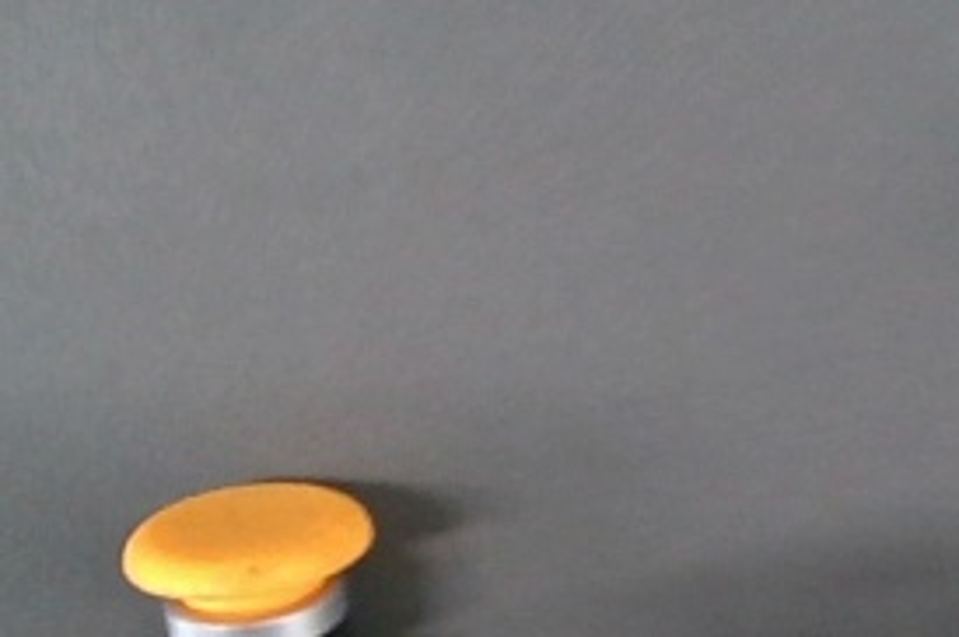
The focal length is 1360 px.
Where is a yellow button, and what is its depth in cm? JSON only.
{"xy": [253, 551], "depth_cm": 21.2}
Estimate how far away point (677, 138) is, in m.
0.22
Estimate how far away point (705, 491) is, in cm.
23.2
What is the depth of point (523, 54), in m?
0.22
